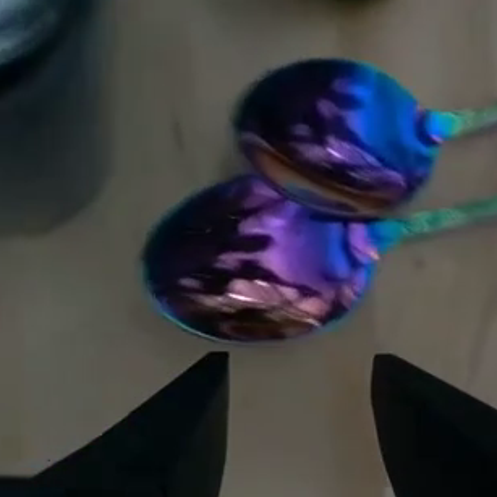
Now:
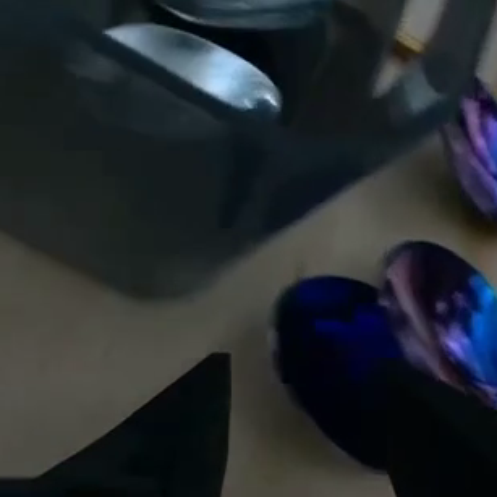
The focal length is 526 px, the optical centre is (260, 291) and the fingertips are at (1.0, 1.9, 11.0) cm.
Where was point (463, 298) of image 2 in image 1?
[332, 104]
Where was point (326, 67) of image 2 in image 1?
out of view
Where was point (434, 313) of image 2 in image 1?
[292, 142]
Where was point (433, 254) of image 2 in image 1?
[273, 81]
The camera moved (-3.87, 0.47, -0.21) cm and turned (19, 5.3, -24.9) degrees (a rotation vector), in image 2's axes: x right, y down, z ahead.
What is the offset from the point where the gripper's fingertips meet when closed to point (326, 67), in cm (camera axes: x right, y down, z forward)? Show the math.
Match in image 1: out of view, so can't triangulate
Depth by eye: about 14.7 cm
Right of the camera = (x - centre x) * depth / focal length = (326 - 260) * 14.7 / 526 = 1.8 cm
Down from the camera = (y - centre y) * depth / focal length = (67 - 291) * 14.7 / 526 = -6.3 cm
Offset = (right, down, depth) - fingertips = (1.8, -6.3, 14.7) - (1.0, 1.9, 11.0) = (0.8, -8.2, 3.7) cm
Between the fingers? no
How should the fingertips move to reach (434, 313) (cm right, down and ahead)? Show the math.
Match in image 1: (292, 142)
Lens distortion: small
With the camera's turn undone = (292, 142) rotated by (-19, -5.3, 24.9) degrees = (265, 331)
Parallax in x = 265 - 434 = -169 px
Pixels from centre = 265 - 260 = 5 px
Depth = (focal length * move right - pixels from centre * move ahead) / parallax = (526 * (-3.87) - 5 * (-0.21)) / (-169) = (-2035.62 - (-1.05)) / (-169) = -2034.57 / (-169) = 12.0 cm
Right of the camera = (x - centre x) * depth / focal length = (434 - 260) * 12.0 / 526 = 4.0 cm
Down from the camera = (y - centre y) * depth / focal length = (313 - 291) * 12.0 / 526 = 0.5 cm
Offset = (right, down, depth) - fingertips = (4.0, 0.5, 12.0) - (1.0, 1.9, 11.0) = (3.0, -1.4, 1.0) cm
Between the fingers? no
